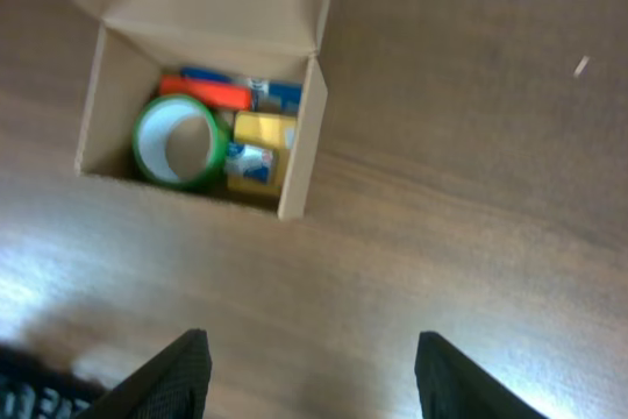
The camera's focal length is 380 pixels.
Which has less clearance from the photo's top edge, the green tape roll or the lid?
the lid
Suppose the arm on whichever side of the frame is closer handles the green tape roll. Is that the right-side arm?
no
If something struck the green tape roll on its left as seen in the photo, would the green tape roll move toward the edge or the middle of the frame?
the middle
